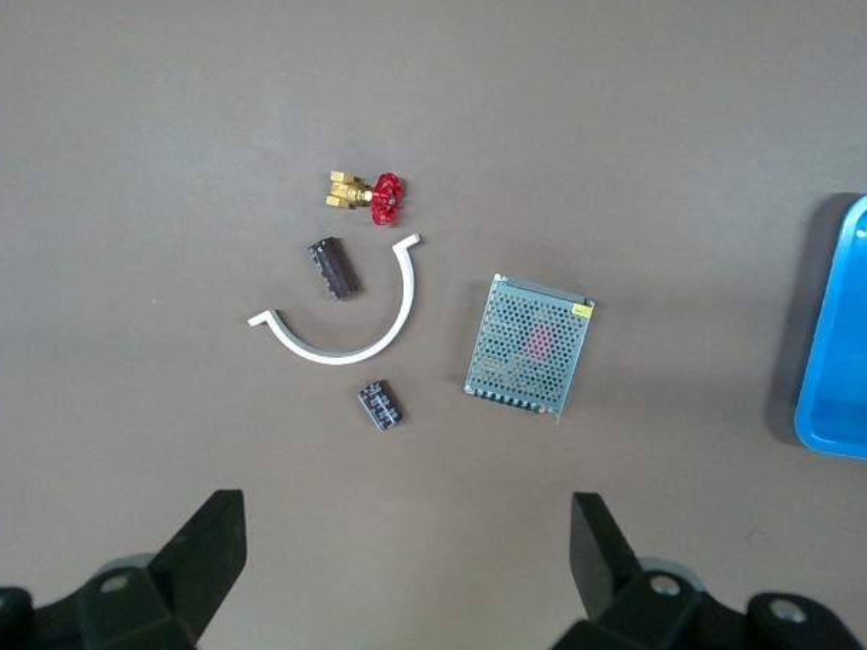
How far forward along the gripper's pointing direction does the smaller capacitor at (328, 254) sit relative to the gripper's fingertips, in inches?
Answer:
16 in
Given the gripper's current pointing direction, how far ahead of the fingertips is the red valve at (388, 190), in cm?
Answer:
38 cm
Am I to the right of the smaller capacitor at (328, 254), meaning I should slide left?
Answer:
Yep
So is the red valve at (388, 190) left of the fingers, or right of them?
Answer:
Left
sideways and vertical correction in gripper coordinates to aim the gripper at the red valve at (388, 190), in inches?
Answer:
Left 2 in, up 6 in
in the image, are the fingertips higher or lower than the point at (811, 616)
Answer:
Higher
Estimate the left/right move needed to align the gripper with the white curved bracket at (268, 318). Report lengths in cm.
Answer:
Left 17 cm
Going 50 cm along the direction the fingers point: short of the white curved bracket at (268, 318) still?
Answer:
Nope
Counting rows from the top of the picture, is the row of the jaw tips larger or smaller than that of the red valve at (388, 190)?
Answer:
Larger
